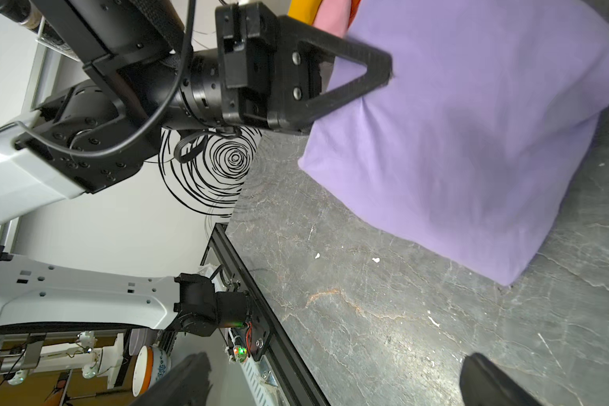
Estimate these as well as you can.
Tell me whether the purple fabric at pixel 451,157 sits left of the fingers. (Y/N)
N.
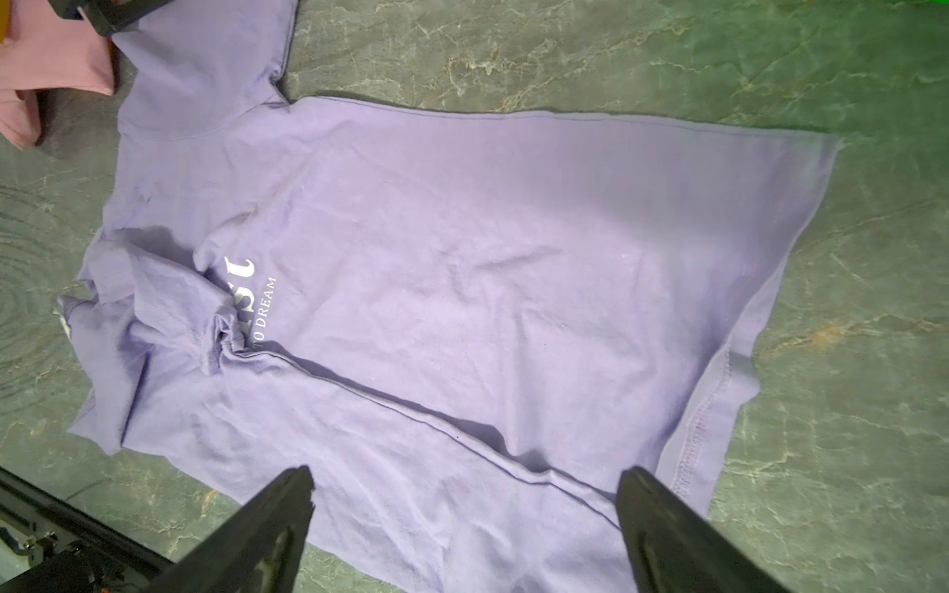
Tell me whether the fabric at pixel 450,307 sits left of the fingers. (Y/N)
Y.
